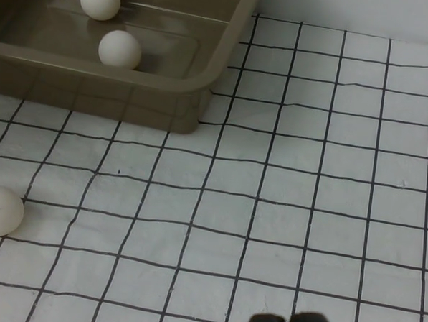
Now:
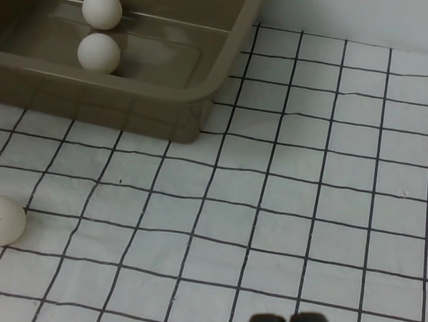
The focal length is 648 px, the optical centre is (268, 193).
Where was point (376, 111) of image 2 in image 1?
[376, 101]
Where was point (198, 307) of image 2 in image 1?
[197, 297]
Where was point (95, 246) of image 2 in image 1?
[94, 236]
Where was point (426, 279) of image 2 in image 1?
[425, 269]
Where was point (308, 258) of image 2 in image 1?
[307, 248]
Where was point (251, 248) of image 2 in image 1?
[250, 238]
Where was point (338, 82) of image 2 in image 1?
[337, 72]
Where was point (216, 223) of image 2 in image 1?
[214, 214]
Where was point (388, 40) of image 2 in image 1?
[387, 31]
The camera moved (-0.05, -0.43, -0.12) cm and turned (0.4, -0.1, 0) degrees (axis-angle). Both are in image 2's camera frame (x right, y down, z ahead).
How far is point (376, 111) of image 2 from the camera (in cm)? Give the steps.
Same point in image 1: (376, 101)
Lens distortion: small
Corrected for the turn = (376, 101) rotated by (-0.4, 0.1, 0) degrees = (377, 106)
Shift in y = 106 - 111 = -5 px, too small to triangulate
Estimated depth ≈ 63.2 cm
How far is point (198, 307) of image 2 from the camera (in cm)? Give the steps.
Same point in image 1: (197, 297)
Lens distortion: small
Corrected for the turn = (197, 297) rotated by (-0.4, 0.1, 0) degrees = (198, 302)
Shift in y = 302 - 307 = -5 px, too small to triangulate
Estimated depth ≈ 49.4 cm
